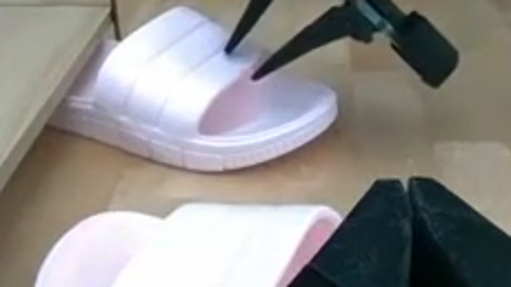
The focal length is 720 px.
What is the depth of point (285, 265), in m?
0.266
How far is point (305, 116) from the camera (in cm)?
44.5
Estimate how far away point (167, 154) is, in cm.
43.3
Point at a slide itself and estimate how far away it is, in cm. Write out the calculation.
Location: (167, 101)
Endpoints: (177, 165), (222, 30)
Apparent span = √((222 − 177)² + (165 − 30)²) = 142 px
Physical span ≈ 9.1 cm
Depth = focal length × physical span / apparent span = 720 × 9.1 / 142 = 46.1 cm
